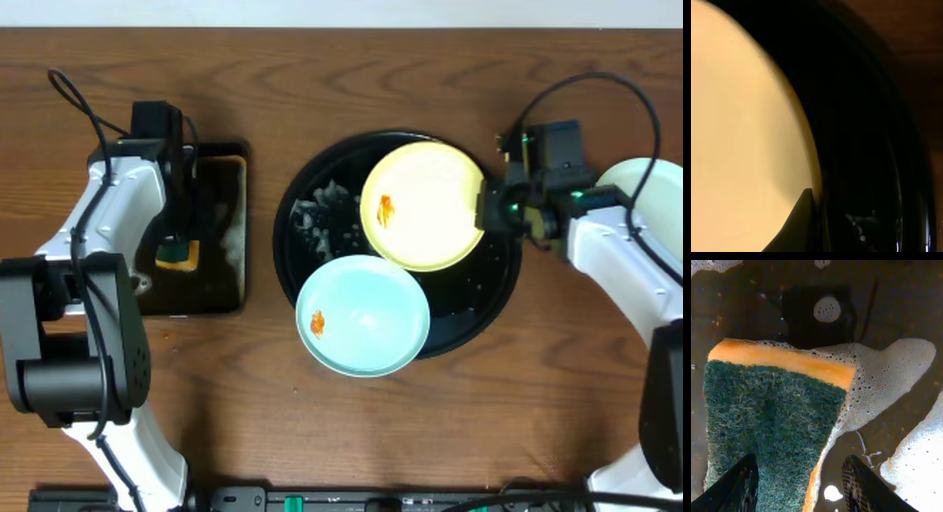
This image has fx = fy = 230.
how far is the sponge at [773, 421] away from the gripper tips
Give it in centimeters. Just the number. 2.3
